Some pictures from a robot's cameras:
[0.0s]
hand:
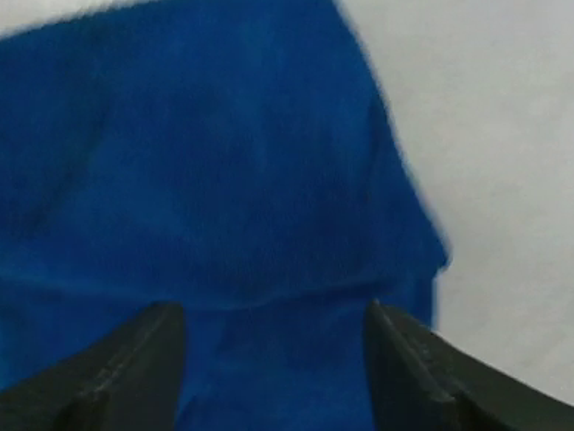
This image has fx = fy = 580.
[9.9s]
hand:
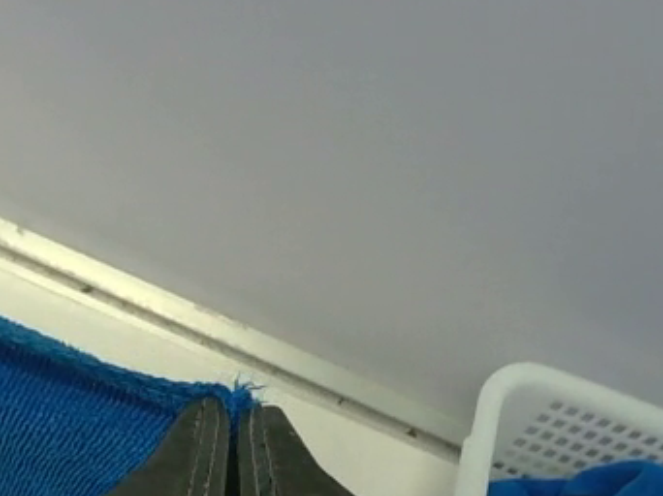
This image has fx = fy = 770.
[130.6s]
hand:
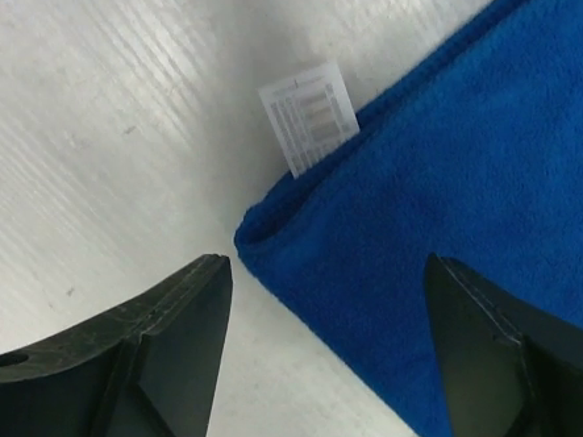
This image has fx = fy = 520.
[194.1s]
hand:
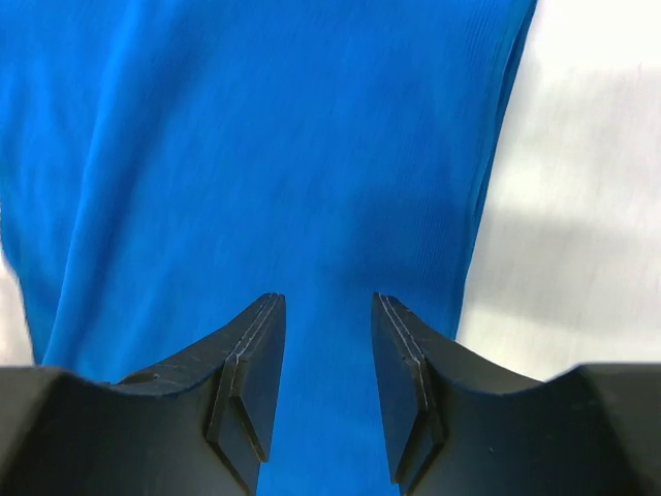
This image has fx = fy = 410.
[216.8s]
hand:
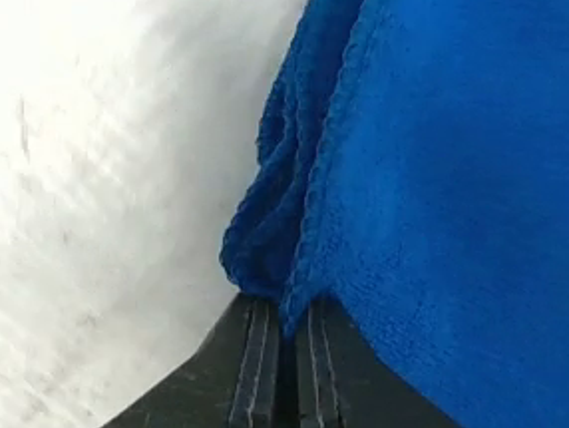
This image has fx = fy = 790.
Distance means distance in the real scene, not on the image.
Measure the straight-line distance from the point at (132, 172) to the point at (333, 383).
9.5 cm
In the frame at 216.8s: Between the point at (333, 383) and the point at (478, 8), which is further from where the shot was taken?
the point at (478, 8)
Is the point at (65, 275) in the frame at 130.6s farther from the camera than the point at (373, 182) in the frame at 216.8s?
yes
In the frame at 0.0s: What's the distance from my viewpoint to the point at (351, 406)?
26.1 cm
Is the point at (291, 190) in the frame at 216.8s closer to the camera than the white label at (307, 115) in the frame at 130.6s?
yes
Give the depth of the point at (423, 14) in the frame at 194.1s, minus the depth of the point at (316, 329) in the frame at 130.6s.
-3.9 cm
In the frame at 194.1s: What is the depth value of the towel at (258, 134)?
19.0 cm
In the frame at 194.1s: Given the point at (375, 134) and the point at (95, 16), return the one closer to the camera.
the point at (375, 134)
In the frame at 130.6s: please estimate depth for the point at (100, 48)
16.0 cm
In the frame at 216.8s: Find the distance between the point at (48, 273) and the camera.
18.3 cm
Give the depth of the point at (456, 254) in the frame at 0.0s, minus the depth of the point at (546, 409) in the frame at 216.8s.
9.4 cm
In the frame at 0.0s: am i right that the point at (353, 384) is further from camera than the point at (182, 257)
yes
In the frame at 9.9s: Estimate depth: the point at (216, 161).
43.3 cm
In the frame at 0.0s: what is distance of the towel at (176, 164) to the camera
21.8 cm
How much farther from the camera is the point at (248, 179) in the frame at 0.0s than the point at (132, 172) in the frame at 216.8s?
5.0 cm
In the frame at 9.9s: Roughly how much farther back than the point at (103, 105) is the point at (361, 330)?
9.9 cm
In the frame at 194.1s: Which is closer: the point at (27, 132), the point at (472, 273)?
the point at (472, 273)
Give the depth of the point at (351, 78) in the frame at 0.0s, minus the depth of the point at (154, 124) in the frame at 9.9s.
-18.7 cm
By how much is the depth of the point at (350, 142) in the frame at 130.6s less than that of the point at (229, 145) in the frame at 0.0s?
5.8 cm
